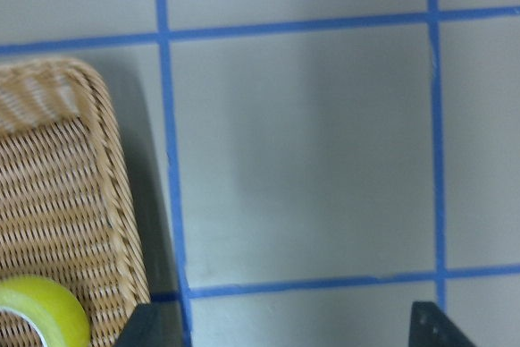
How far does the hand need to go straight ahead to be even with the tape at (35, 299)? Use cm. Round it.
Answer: 16
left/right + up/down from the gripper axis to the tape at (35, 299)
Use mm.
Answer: 189 to the left, 65 down
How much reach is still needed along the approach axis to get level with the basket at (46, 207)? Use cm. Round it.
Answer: 21
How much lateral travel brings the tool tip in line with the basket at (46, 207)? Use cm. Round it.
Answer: 20 to the left
